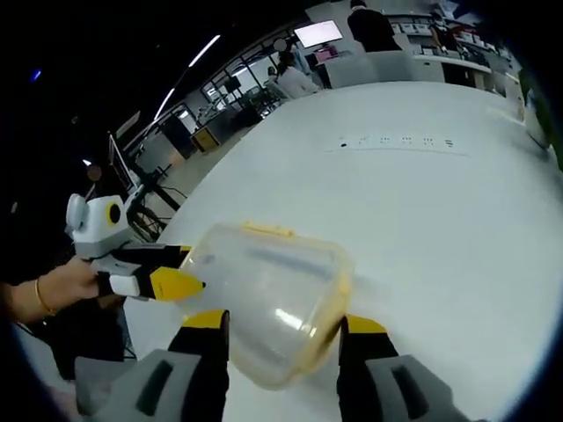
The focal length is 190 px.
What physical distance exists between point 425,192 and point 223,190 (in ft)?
1.40

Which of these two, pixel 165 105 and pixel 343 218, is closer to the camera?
pixel 343 218

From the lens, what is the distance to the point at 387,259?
0.16 m

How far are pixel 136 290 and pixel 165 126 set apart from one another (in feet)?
20.51

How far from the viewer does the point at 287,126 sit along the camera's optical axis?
0.56 meters

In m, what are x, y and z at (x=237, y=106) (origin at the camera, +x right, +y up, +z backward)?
(-1.192, 3.118, -4.073)

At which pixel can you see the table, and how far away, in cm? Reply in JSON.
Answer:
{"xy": [440, 202], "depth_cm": 16.2}

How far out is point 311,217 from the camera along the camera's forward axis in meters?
0.25

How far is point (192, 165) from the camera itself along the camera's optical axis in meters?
4.25

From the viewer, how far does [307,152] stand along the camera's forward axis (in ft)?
1.22

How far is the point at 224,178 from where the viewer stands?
1.656 ft

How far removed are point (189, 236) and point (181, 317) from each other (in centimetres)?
20.3

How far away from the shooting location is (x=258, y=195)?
0.35 meters

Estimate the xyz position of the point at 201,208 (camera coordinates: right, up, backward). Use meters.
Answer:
(-0.216, 0.042, -0.453)

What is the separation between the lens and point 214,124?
12.583ft

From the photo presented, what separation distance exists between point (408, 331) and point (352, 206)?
0.540 ft

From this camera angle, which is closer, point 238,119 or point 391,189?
point 391,189

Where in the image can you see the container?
(274, 289)

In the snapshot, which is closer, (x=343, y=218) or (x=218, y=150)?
(x=343, y=218)
